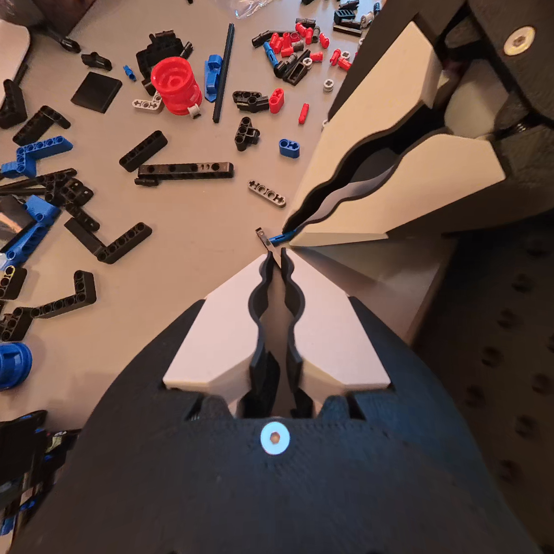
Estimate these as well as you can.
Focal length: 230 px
Question: Out of point column 130, row 407 and point column 305, row 409, which is closer in?
Answer: point column 130, row 407

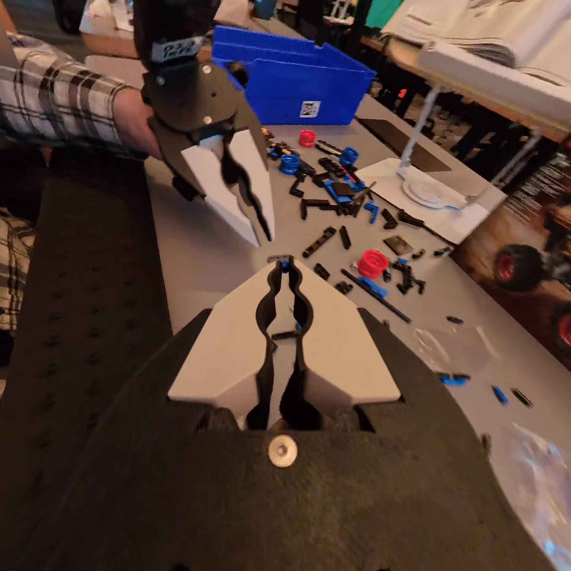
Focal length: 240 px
Question: Out of point column 265, row 363 and point column 215, row 230, which is closer in?
Answer: point column 265, row 363

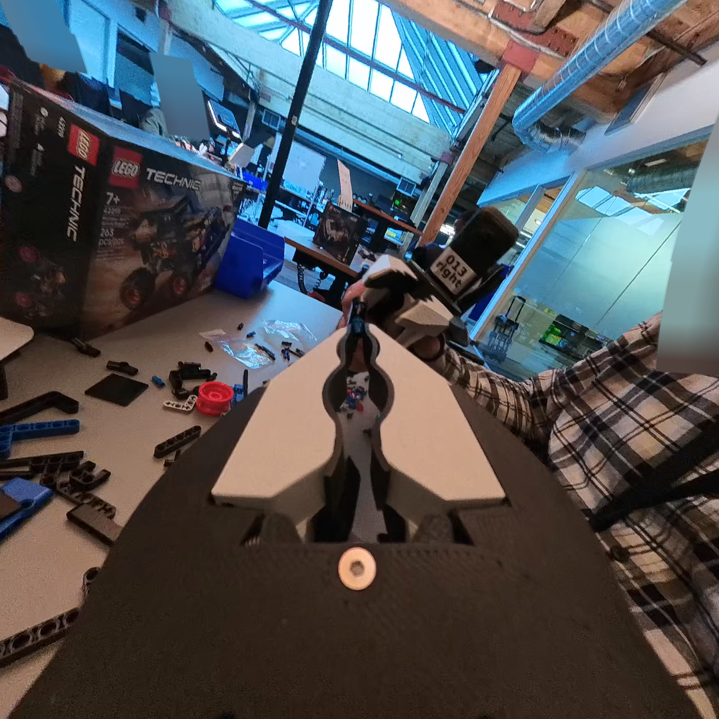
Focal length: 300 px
Question: Out of point column 158, row 453 and point column 384, row 21, which is closer in?
Answer: point column 158, row 453

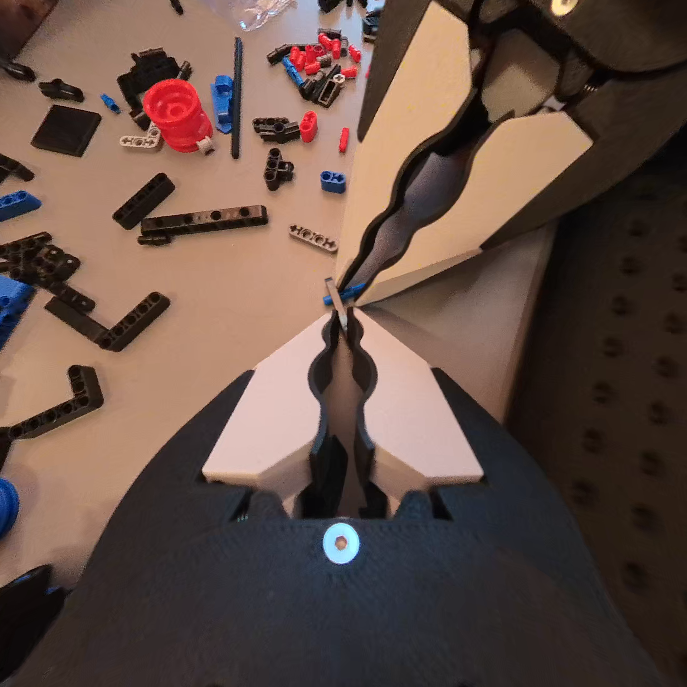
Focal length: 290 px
Question: Out of point column 218, row 180 and point column 600, row 269, which is closer in?
Answer: point column 600, row 269

